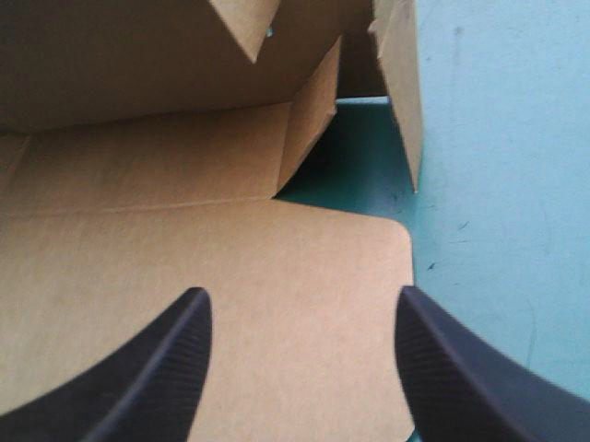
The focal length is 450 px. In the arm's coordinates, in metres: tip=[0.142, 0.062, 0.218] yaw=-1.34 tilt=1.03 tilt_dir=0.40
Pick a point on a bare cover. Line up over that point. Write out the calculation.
Bare cover: pixel (277, 295)
Where the gripper would land: (364, 420)
Error right in the image ≈ -0.047 m
Error up in the image ≈ 0.071 m
Image right, in the arm's axes = (cos(yaw), sin(yaw)) = (cos(-1.34), sin(-1.34)) = (0.229, -0.973)
Image up, in the arm's axes = (-sin(yaw), cos(yaw)) = (0.973, 0.229)
Move = error right × image right + error up × image up = -0.047 × (0.229, -0.973) + 0.071 × (0.973, 0.229) = (0.058, 0.062) m
New position = tip + move = (0.142, 0.062) + (0.058, 0.062) = (0.200, 0.124) m
Length of the move = √(0.058² + 0.062²) = 0.085 m
Lined up before moving (within 0.02 m)? 0.085 ≥ 0.02, so no
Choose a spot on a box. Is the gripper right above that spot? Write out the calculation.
Box: pixel (185, 259)
Where the gripper would land: (364, 420)
Error right in the image ≈ -0.111 m
Error up in the image ≈ 0.103 m
Image right, in the arm's axes = (cos(yaw), sin(yaw)) = (cos(-1.34), sin(-1.34)) = (0.229, -0.973)
Image up, in the arm's axes = (-sin(yaw), cos(yaw)) = (0.973, 0.229)
Move = error right × image right + error up × image up = -0.111 × (0.229, -0.973) + 0.103 × (0.973, 0.229) = (0.075, 0.132) m
New position = tip + move = (0.142, 0.062) + (0.075, 0.132) = (0.217, 0.194) m
Length of the move = √(0.075² + 0.132²) = 0.152 m
Lined up (within 0.02 m)? 0.152 ≥ 0.02, so no
